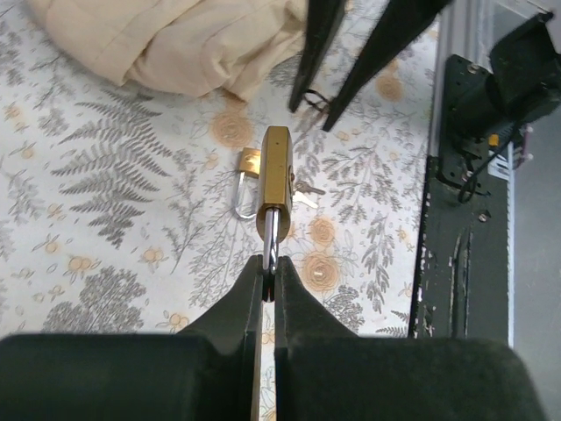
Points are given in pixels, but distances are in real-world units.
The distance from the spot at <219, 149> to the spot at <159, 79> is 86 mm.
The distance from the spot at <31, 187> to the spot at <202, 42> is 193 mm.
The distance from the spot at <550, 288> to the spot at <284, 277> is 489 mm.
